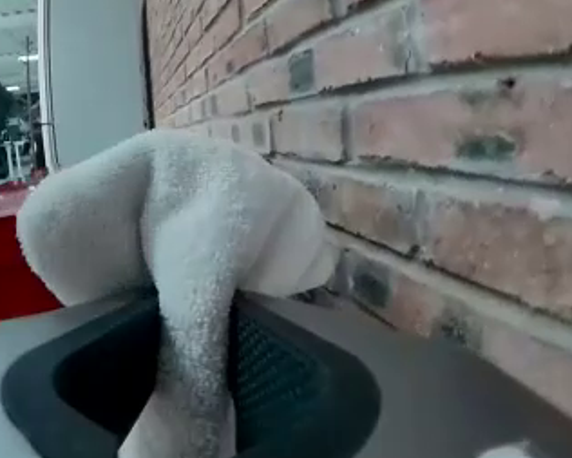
### camera distance: the spot at (413, 84) less than the cloth near (167, 245)? Write 1 for yes and 0 for no.
0

### Which of the spot at (46, 26) and the spot at (259, 359) is the camera farther from?
The spot at (46, 26)

### Let me know the depth of the spot at (64, 120). Measure in inches.
39.1 inches

### How far does the spot at (248, 288) lie from the point of view of this shot? Measure in inches.
4.3 inches

### Let me know the depth of the spot at (2, 257). Measure in inches.
3.1 inches

